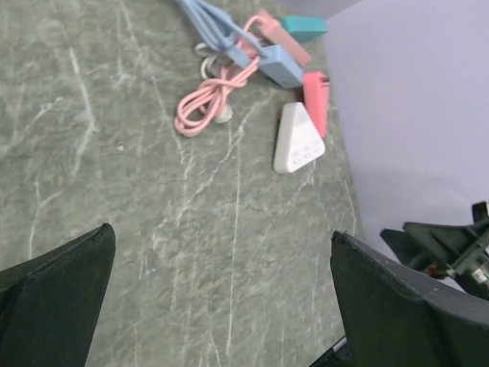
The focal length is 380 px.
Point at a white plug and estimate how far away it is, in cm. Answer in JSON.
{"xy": [300, 144], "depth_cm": 69.4}
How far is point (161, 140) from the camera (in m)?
0.52
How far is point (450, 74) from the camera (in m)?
0.77
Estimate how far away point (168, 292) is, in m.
0.48
